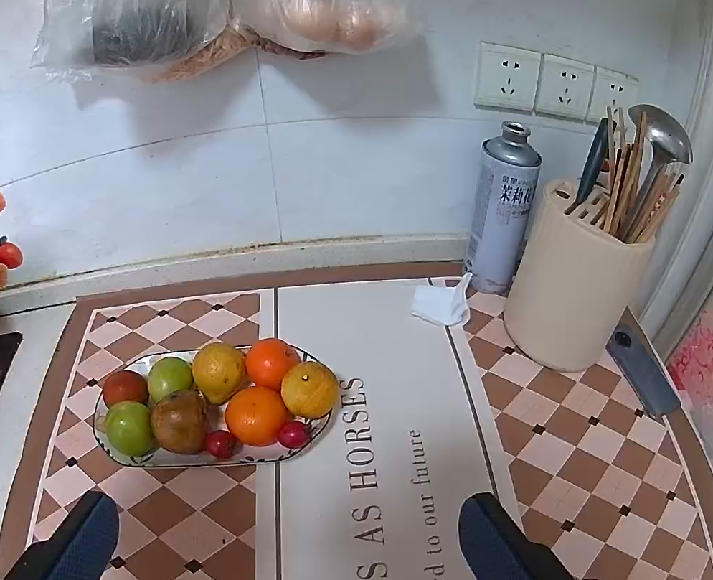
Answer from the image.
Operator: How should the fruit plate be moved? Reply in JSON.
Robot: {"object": "fruit plate", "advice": "Keep it level and move slowly so the fruit doesn't roll off"}
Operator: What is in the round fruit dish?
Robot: The dish is oval rather than round, and it holds assorted fruit.
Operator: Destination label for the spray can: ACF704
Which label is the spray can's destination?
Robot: The spray can should go to ACF704.
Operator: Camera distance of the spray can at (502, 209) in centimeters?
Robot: 54.5 centimetres
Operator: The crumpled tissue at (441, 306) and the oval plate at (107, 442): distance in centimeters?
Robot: 45.0 centimetres
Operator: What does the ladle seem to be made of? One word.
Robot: Metal
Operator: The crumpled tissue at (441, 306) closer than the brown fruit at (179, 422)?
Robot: no
